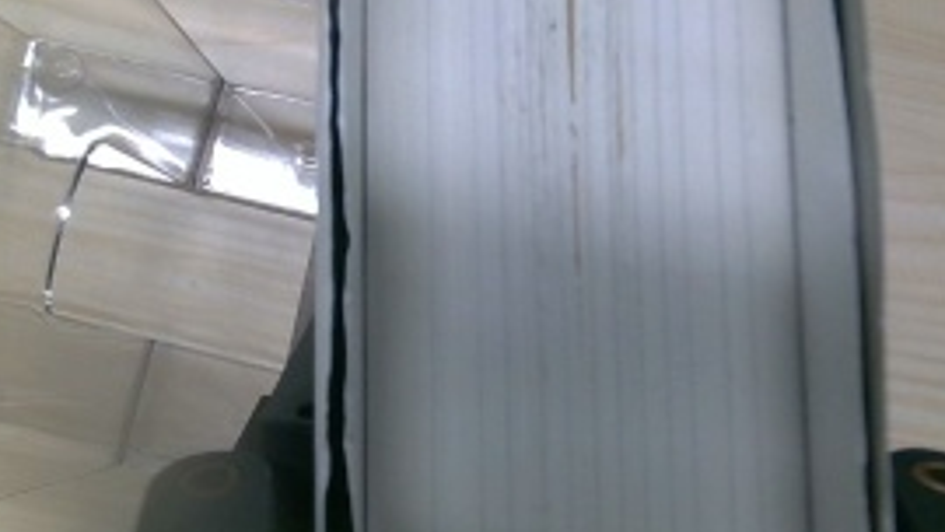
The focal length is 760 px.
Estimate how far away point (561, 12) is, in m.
0.067
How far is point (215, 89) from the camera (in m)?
0.277
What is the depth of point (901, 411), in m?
0.265
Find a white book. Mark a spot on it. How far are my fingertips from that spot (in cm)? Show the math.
Where the fingertips would meet: at (521, 348), depth ≈ 11.2 cm
White book: at (600, 278), depth ≈ 6.5 cm
Ahead = object depth − fingertip depth = 6.5 − 11.2 = -4.7 cm
Right of the fingertips ≈ 0.3 cm
Down from the fingertips ≈ -0.9 cm
Straight-line distance = √(ahead² + right² + down²) = √((-4.7)² + 0.3² + (-0.9)²) = 4.8 cm
